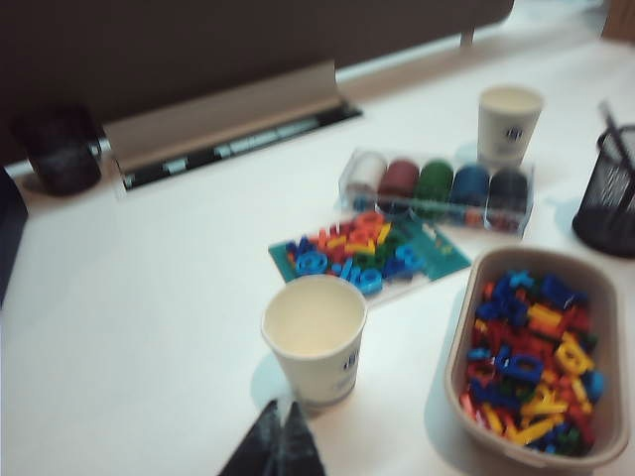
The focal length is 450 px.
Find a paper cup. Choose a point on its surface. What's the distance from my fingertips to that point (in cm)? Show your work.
Where the fingertips would meet: pixel (282, 419), depth ≈ 9.5 cm
Paper cup: pixel (314, 319), depth ≈ 36.1 cm
Ahead = object depth - fingertip depth = 36.1 - 9.5 = 26.6 cm
Right of the fingertips ≈ 0.0 cm
Down from the fingertips ≈ 2.7 cm
Total distance = sqrt(ahead^2 + right^2 + down^2) = sqrt(26.6^2 + 0.0^2 + 2.7^2) = 26.7 cm
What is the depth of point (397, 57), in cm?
88.3
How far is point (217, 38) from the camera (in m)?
0.665
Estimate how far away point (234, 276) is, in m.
0.473
